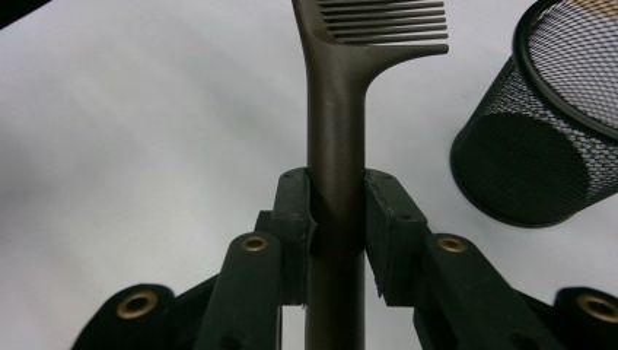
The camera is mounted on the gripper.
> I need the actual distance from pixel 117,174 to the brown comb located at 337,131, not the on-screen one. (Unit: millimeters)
211 millimeters
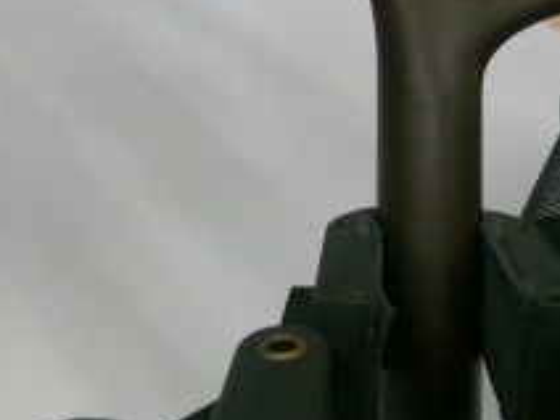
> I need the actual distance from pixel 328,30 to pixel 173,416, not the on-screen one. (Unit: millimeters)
252 millimeters
